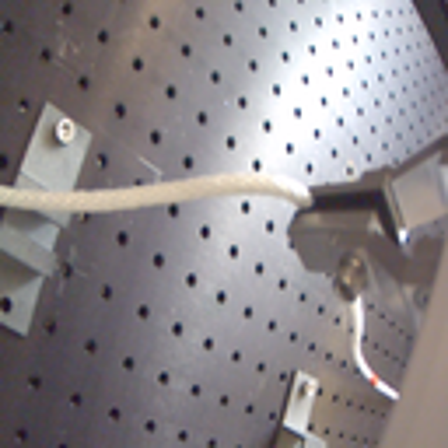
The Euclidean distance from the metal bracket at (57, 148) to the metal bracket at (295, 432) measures 0.222m.
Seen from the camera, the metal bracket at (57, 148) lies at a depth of 0.175m.
